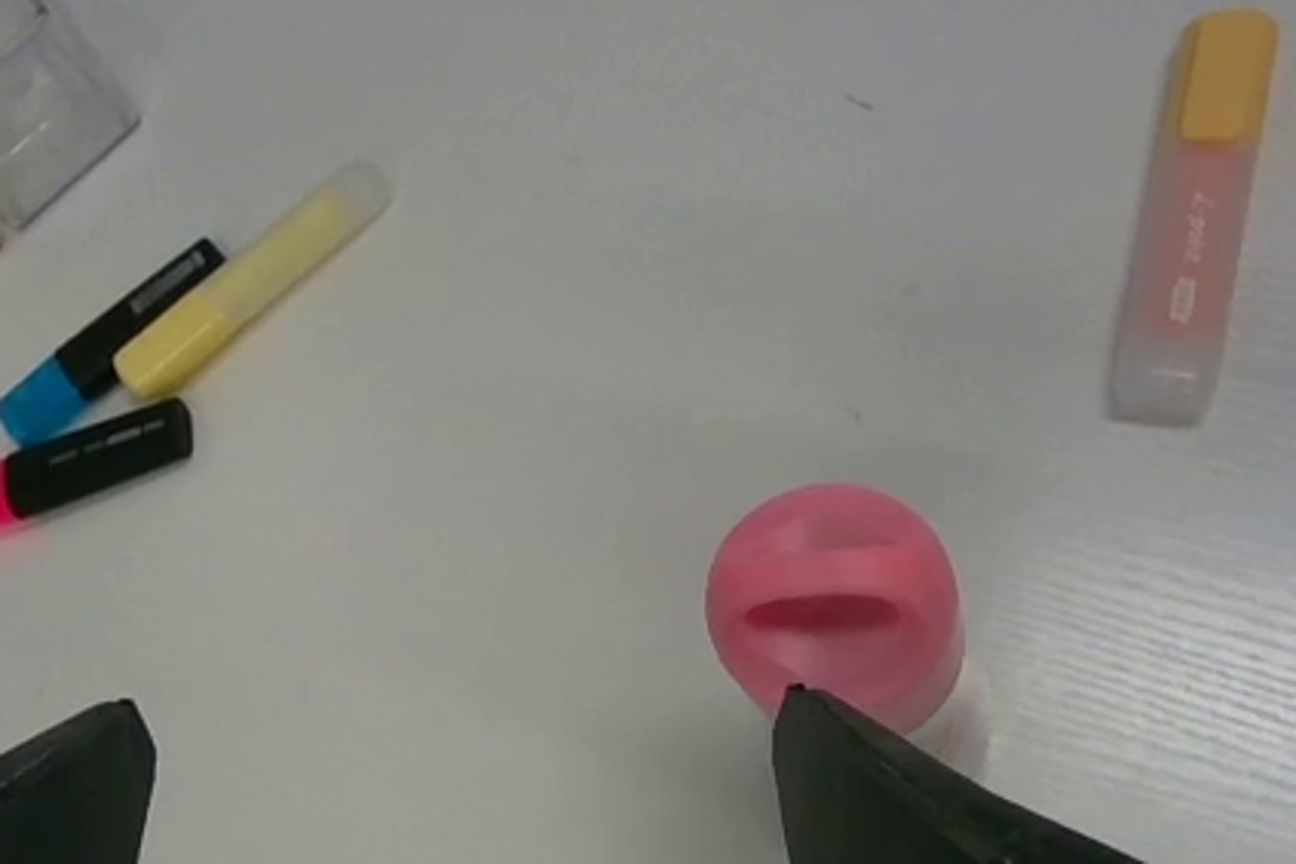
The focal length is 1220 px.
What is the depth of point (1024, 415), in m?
0.323
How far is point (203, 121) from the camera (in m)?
0.490
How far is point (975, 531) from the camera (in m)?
0.317
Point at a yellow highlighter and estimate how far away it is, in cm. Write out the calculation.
Pixel: (160, 360)
Edge pixels: (126, 388), (385, 177)
Size in pixels = √((385 − 126)² + (388 − 177)²) = 334 px
True size ≈ 12.0 cm
Depth = focal length × true size / size in pixels = 1220 × 12.0 / 334 = 43.8 cm
